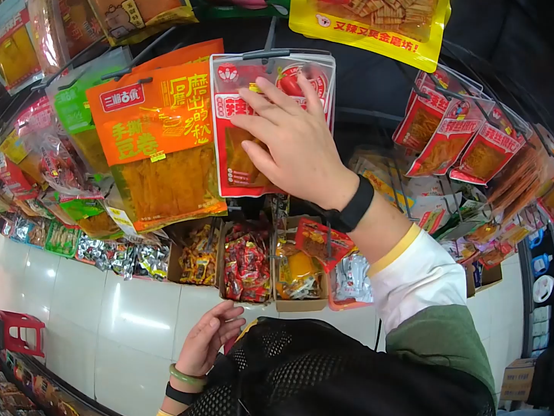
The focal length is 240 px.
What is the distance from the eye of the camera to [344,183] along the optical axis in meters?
0.244

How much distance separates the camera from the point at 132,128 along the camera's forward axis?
25.6 cm

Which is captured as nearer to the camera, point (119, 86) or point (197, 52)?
point (119, 86)

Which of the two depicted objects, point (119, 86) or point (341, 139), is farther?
point (341, 139)

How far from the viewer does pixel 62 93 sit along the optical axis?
0.219 meters

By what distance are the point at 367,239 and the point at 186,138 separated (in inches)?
10.50

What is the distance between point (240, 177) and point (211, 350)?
307mm

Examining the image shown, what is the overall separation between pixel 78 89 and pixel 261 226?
37.90 inches

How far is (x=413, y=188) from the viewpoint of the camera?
0.558m

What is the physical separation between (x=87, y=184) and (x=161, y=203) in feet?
0.810

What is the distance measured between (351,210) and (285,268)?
0.937m

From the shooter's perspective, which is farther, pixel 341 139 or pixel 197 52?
pixel 341 139

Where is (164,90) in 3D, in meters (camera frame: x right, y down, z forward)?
(-0.140, -0.151, 0.248)

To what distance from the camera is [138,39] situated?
258mm

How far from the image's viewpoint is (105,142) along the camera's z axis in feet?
0.813

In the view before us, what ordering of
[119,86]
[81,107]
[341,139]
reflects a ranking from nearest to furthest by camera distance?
1. [119,86]
2. [81,107]
3. [341,139]

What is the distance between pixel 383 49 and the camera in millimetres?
196

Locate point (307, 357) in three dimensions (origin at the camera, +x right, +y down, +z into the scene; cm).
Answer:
(3.9, 17.1, 23.2)

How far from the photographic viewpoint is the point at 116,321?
3643mm

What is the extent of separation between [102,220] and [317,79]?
0.724 meters

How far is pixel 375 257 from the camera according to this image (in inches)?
10.37

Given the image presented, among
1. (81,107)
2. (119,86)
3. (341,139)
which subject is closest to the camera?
(119,86)

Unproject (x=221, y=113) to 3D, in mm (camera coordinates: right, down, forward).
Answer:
(-70, -124, 285)
